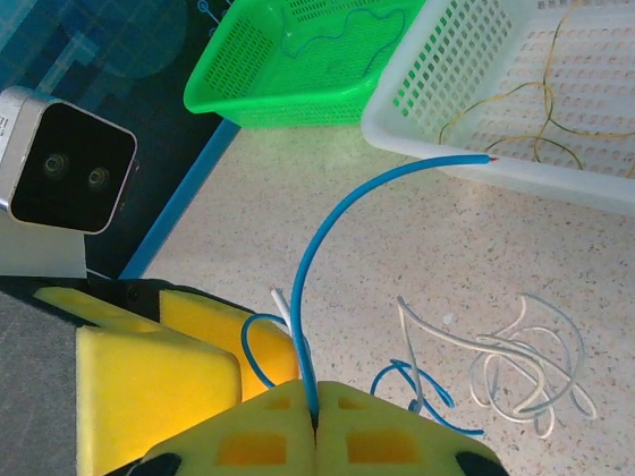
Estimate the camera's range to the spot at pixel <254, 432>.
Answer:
About 7.1 cm.
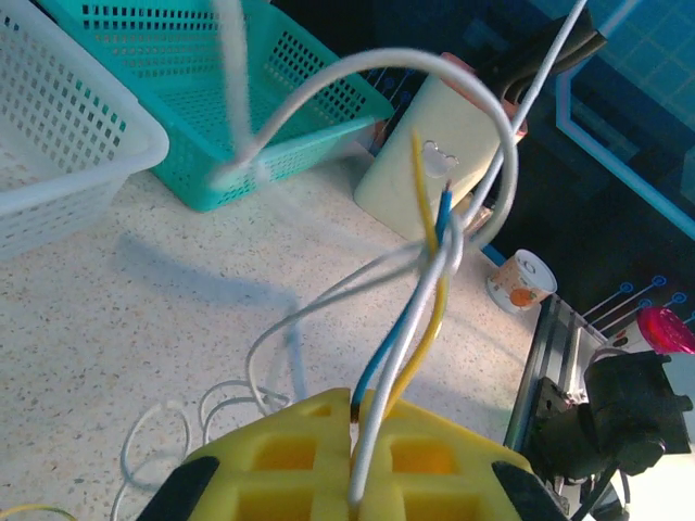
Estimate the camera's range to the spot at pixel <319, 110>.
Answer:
About 64.1 cm.
